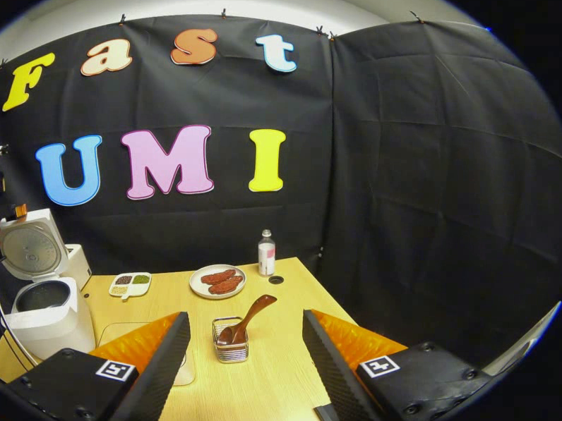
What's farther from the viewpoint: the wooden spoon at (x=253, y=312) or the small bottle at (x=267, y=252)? the small bottle
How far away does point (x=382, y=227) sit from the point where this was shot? 91.0 cm
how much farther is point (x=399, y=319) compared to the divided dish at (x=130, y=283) 13.5 cm
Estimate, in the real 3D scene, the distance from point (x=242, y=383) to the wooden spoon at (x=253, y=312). 20.1 cm
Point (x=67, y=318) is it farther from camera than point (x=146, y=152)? no
